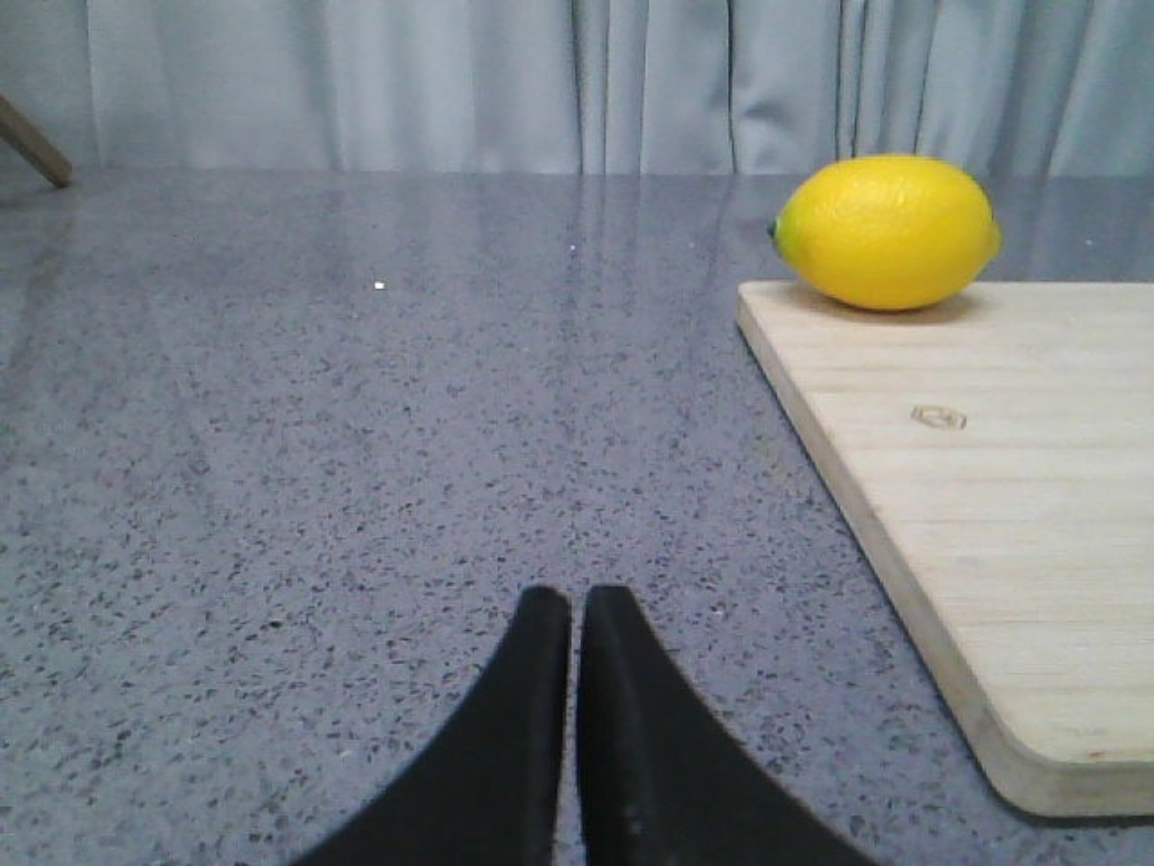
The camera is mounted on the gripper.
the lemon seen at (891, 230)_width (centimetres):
6.2
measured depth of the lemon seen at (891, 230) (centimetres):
34.6
